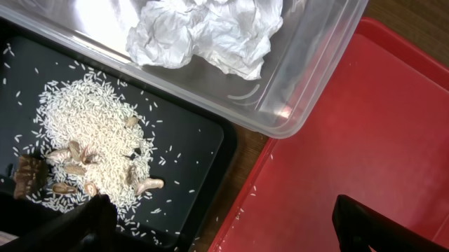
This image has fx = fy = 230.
The Euclidean distance from the gripper fingertips to the black tray at column 189, row 140 is 17 centimeters.
